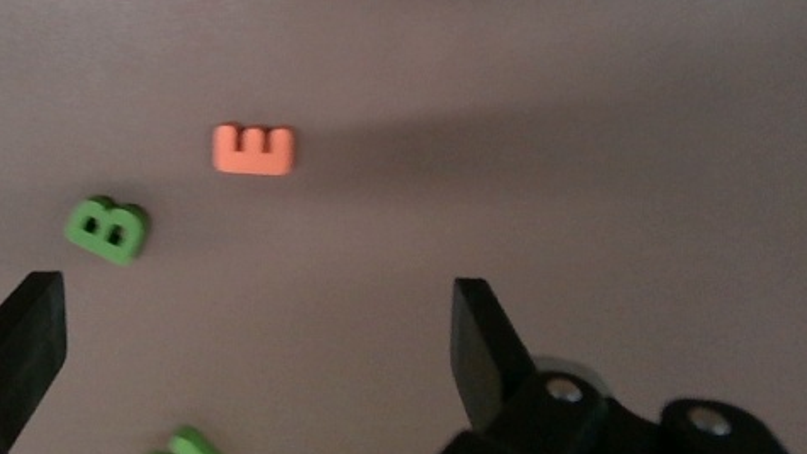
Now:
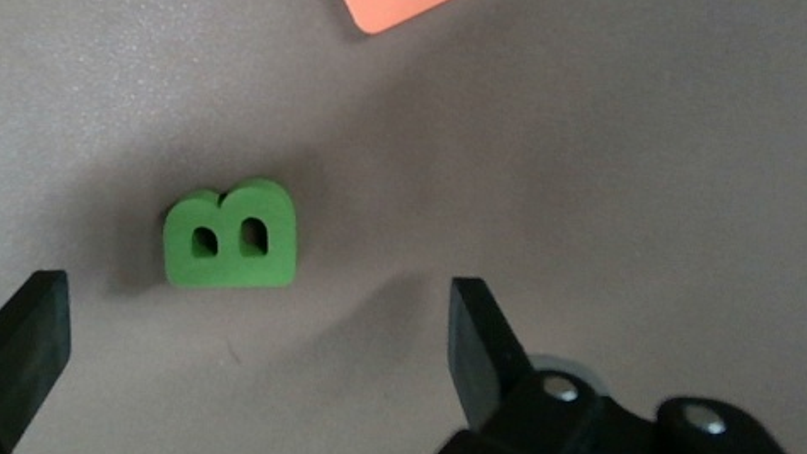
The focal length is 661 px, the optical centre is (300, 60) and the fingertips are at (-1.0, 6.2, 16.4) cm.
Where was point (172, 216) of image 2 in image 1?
[81, 204]
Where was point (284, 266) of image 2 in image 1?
[124, 256]
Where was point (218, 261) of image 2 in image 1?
[94, 237]
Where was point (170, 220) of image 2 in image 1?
[80, 205]
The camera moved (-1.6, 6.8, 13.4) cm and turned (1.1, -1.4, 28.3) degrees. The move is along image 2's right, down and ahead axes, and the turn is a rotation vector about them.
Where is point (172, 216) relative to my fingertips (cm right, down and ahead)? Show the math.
Match in image 1: (81, 204)
Lens distortion: small
Without the rotation = (81, 204) rotated by (-1.1, 1.4, -28.3) degrees = (194, 299)
Shift in y = 299 − 216 = 83 px
Pixels from centre = 299 − 60 = 239 px
Depth = (focal length × move down − pixels from centre × move ahead) ÷ shift = (661 × 6.8 − 239 × 13.4) ÷ 83 = (4494.8 − 3202.6) ÷ 83 = 1292.2 ÷ 83 = 15.6 cm
Right of the camera = (x − centre x) × depth ÷ focal length = (172 − 300) × 15.6 ÷ 661 = -3.0 cm
Down from the camera = (y − centre y) × depth ÷ focal length = (216 − 60) × 15.6 ÷ 661 = 3.7 cm
From the fingertips = (right, down, depth) − fingertips = (-3.0, 3.7, 15.6) − (-1.0, 6.2, 16.4) = (-2.0, -2.5, -0.8) cm
Would the fingertips close on that exact spot? no
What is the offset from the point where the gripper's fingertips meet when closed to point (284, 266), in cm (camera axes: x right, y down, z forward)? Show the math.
Match in image 1: (124, 256)
Lens distortion: small
Without the rotation = (124, 256) rotated by (-1.1, 1.4, -28.3) degrees = (256, 325)
Shift in y = 325 − 266 = 59 px
Pixels from centre = 325 − 60 = 265 px
Depth = (focal length × move down − pixels from centre × move ahead) ÷ shift = (661 × 6.8 − 265 × 13.4) ÷ 59 = (4494.8 − 3551) ÷ 59 = 943.8 ÷ 59 = 16.0 cm
Right of the camera = (x − centre x) × depth ÷ focal length = (284 − 300) × 16.0 ÷ 661 = -0.4 cm
Down from the camera = (y − centre y) × depth ÷ focal length = (266 − 60) × 16.0 ÷ 661 = 5.0 cm
From the fingertips = (right, down, depth) − fingertips = (-0.4, 5.0, 16.0) − (-1.0, 6.2, 16.4) = (0.6, -1.2, -0.4) cm
Would the fingertips close on that exact spot? maybe
